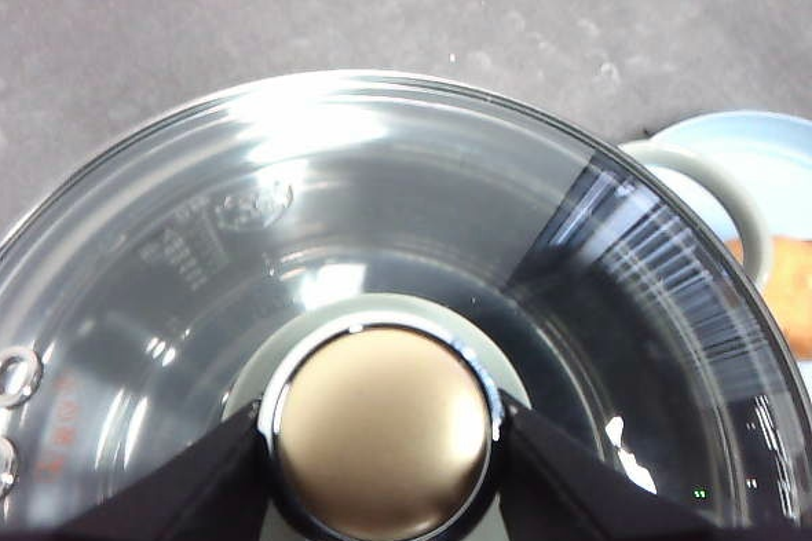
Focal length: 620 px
Measured along the approach axis, the fingertips are short of the lid at [291, 205] by 7.5 centimeters.
